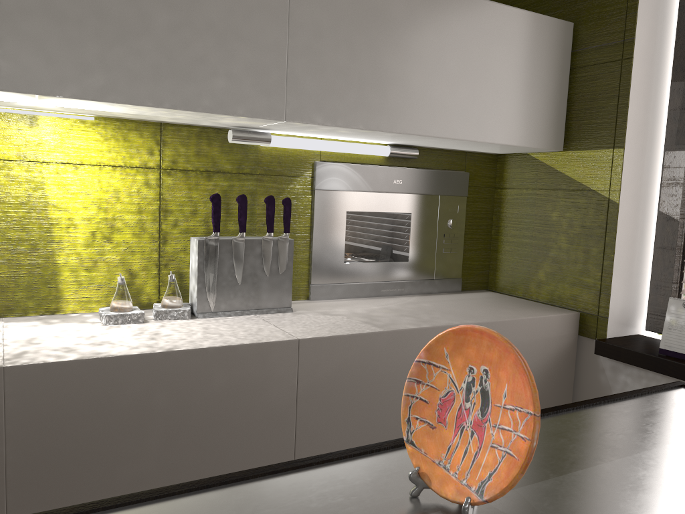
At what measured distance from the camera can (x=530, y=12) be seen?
191 cm

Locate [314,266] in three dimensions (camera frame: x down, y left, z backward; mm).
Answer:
(33, 93, -1998)

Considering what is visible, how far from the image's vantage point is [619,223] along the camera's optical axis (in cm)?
192

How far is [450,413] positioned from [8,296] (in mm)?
1362

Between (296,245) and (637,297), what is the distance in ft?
3.82

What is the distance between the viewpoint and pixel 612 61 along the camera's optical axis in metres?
1.92

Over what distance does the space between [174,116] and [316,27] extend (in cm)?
44

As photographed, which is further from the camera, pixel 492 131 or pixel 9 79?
pixel 492 131

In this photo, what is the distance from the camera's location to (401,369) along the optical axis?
1.66 meters

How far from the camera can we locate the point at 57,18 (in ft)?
4.12

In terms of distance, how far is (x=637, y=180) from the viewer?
1934mm

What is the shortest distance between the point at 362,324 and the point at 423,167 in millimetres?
770

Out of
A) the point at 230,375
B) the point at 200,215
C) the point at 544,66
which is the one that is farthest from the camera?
the point at 544,66

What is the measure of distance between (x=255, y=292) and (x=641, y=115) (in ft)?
4.43

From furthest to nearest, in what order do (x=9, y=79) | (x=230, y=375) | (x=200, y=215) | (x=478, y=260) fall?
(x=478, y=260) → (x=200, y=215) → (x=230, y=375) → (x=9, y=79)

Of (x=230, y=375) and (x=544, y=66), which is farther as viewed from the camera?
(x=544, y=66)

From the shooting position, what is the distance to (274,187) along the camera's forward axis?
75.1 inches

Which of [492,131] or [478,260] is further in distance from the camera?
[478,260]

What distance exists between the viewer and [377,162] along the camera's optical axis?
2087 mm

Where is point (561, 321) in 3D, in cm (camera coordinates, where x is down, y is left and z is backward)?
(21, -73, -197)

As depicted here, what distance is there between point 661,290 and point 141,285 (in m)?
1.65

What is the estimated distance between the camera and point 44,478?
1.23 meters

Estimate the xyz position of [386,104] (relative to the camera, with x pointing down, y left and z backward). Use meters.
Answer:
(-0.43, -0.13, -1.69)
